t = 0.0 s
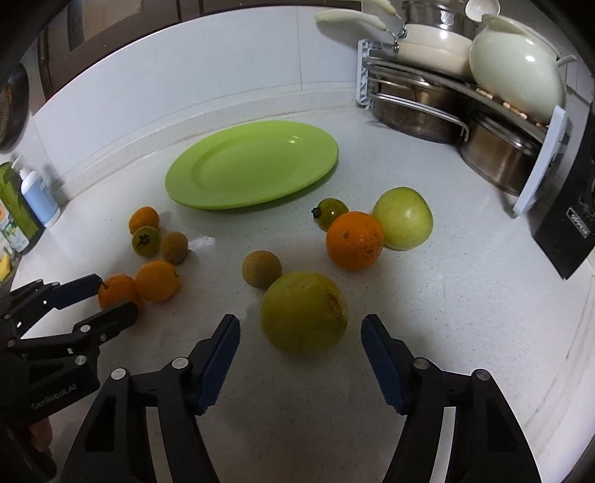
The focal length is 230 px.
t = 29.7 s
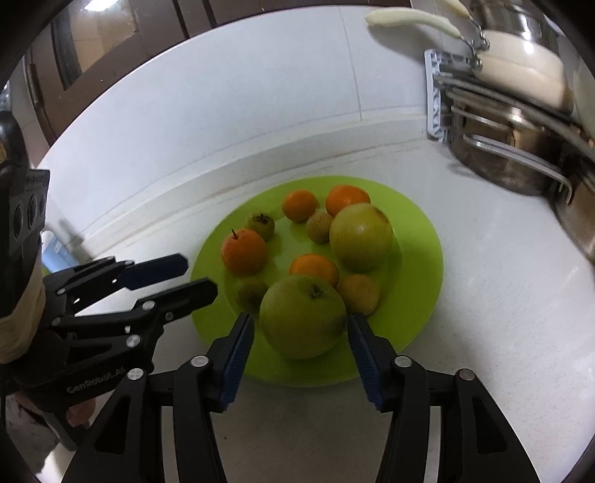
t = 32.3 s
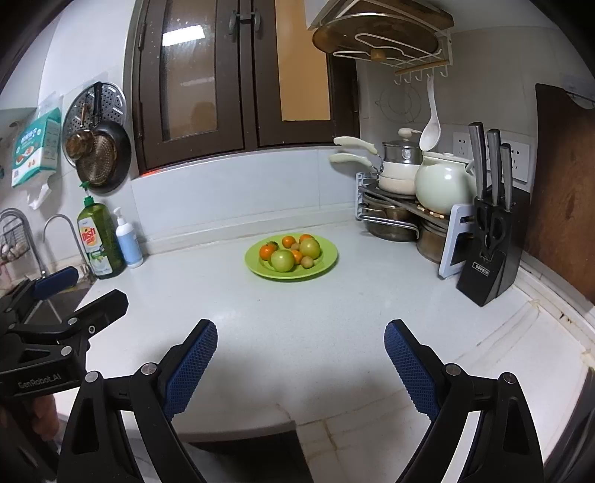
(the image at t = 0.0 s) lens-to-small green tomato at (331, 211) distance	178 mm
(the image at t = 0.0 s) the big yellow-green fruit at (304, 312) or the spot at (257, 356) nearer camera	The big yellow-green fruit at (304, 312)
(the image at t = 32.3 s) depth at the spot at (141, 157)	553 mm
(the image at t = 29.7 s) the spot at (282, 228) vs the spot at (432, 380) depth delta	166 mm
